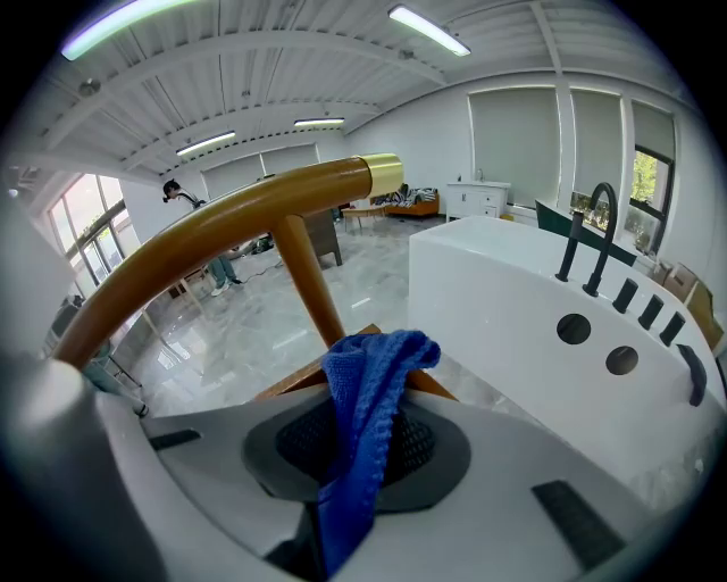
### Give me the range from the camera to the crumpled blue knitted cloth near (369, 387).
2.9 in

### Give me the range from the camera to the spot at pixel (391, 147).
129.5 in

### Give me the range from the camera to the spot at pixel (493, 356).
23.4 in

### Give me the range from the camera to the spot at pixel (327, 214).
65.4 in

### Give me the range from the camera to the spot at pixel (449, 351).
32.3 in

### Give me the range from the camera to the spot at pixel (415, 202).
124.5 in

